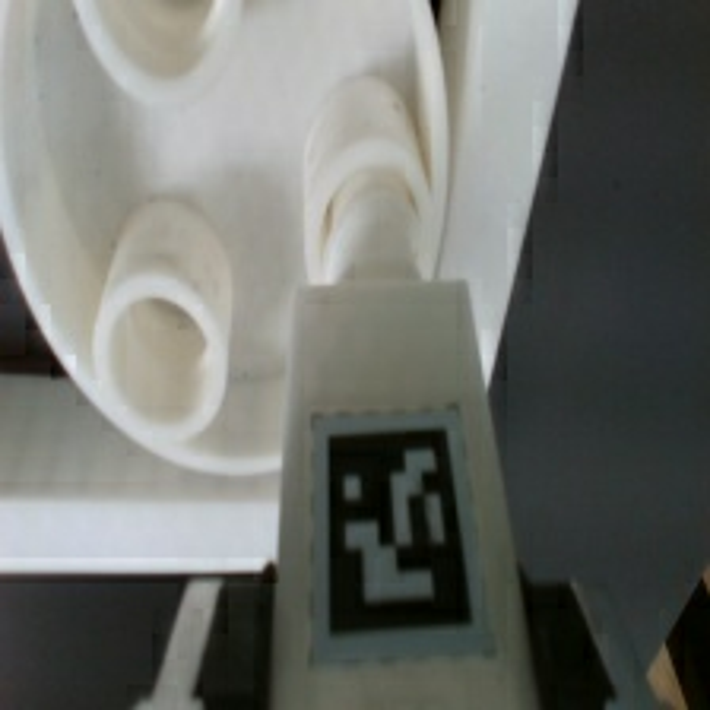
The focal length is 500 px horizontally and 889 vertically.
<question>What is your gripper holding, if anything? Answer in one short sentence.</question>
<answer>I'm holding a white piece with a black-and-white marker on it.</answer>
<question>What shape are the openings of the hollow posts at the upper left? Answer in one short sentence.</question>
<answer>The openings are round.</answer>
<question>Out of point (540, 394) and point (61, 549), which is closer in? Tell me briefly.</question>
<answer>Closer: point (61, 549)</answer>
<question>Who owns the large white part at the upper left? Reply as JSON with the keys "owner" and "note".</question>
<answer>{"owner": null, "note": "The photo doesn't show who owns it, so I can't tell."}</answer>
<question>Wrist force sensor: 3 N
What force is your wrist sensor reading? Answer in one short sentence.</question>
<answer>My wrist force sensor reads 3 N.</answer>
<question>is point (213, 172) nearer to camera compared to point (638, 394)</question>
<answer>Yes</answer>
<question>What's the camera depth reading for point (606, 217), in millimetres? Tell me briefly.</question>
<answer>I'd say 165 mm.</answer>
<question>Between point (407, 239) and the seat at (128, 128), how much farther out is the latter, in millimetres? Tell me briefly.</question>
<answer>Just about 27 mm.</answer>
